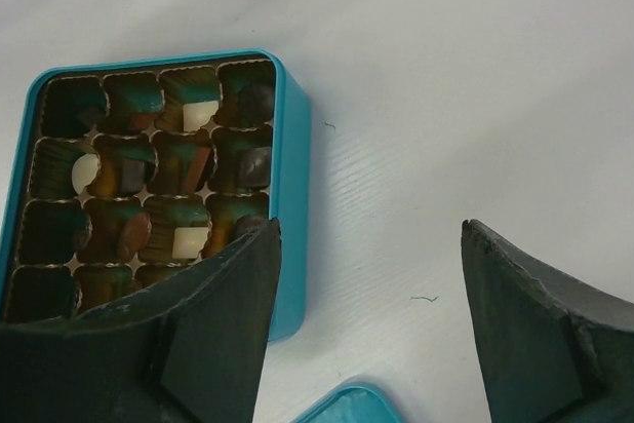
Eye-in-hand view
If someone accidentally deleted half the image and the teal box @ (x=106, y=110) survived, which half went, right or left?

right

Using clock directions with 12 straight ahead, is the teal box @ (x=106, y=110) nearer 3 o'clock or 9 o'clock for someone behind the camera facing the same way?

9 o'clock

